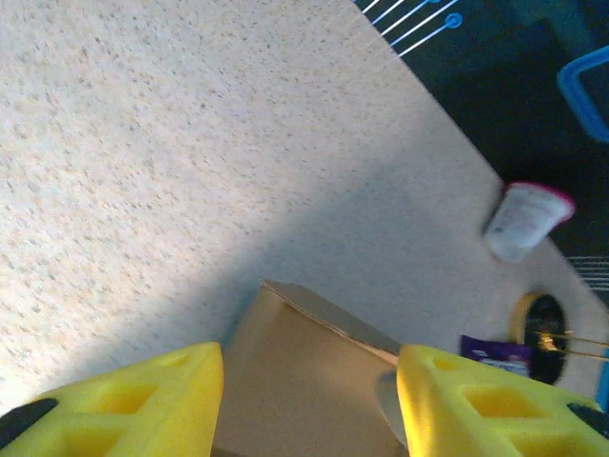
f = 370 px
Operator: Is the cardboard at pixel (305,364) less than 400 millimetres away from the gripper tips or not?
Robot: Yes
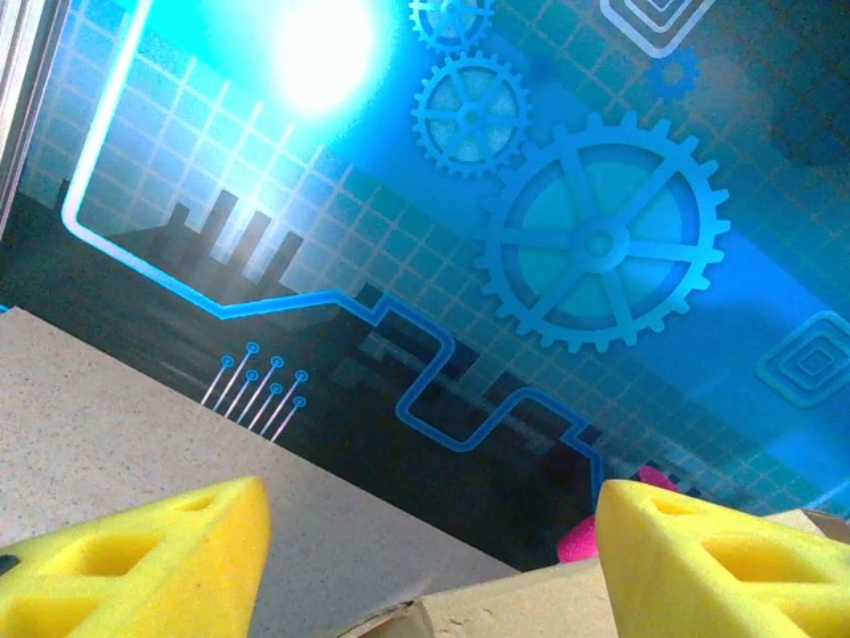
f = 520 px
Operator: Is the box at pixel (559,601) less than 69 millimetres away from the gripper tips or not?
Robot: No
